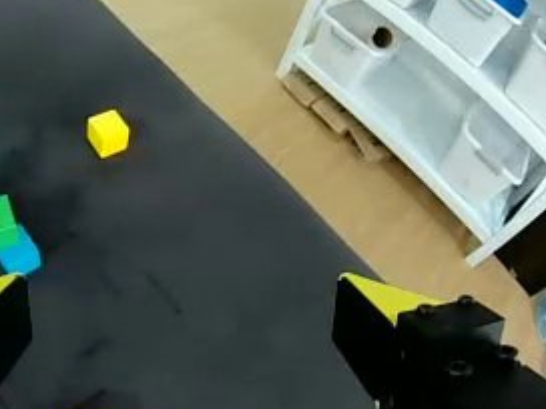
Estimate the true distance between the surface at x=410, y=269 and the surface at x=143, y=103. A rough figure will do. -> 1.2 metres
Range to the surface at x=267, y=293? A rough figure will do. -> I'd estimate 0.4 metres.
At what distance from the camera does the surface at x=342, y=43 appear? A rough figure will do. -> 1.5 metres, roughly.
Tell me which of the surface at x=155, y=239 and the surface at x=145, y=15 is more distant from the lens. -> The surface at x=145, y=15 is further.
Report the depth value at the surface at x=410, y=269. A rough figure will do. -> The depth is 1.4 metres.
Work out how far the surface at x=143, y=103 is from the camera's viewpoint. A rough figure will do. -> It's about 0.4 metres away.
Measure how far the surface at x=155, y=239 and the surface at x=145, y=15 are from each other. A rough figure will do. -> 1.6 metres
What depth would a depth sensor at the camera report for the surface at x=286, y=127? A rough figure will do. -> Estimated at 1.5 metres.
